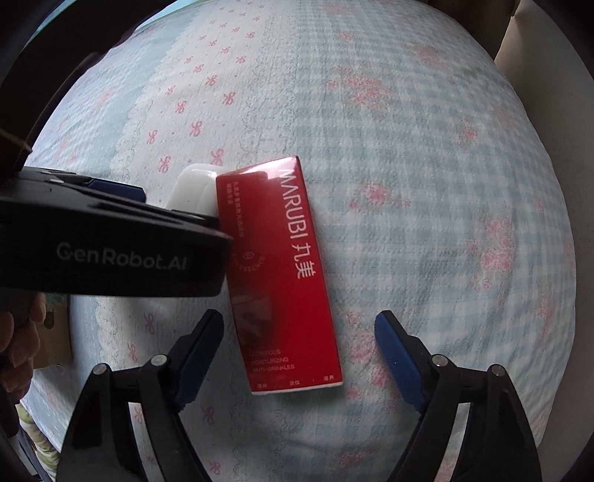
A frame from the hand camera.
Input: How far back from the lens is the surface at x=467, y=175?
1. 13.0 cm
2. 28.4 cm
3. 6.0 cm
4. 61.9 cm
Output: 1.
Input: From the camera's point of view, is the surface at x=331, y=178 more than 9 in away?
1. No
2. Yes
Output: 1.
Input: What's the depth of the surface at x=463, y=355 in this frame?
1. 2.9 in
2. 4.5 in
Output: 2.
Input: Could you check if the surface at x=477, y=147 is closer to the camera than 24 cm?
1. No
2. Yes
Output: 2.
